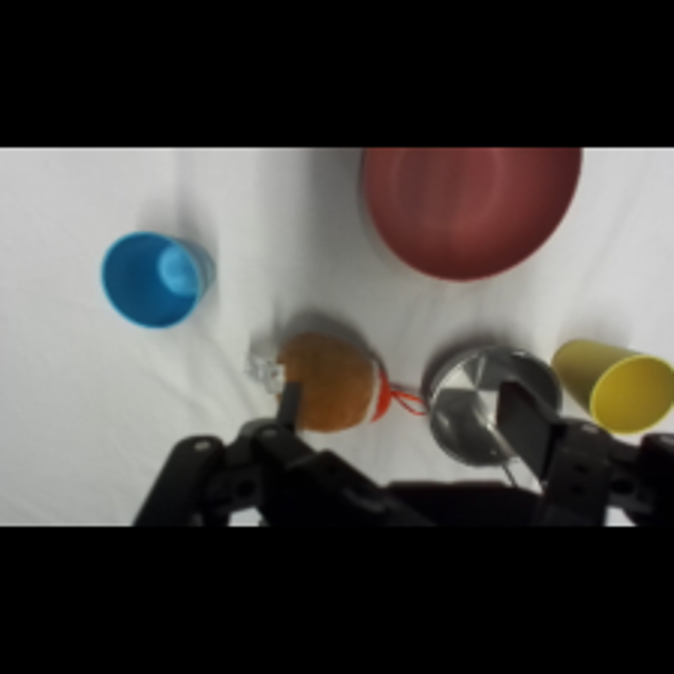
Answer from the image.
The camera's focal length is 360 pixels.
Where in the image can you see a bowl? If something is missing from the image, reply "unknown".
Answer: (470, 209)
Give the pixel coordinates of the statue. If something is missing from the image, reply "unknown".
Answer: unknown
Is there a blue cup in view?
Answer: yep
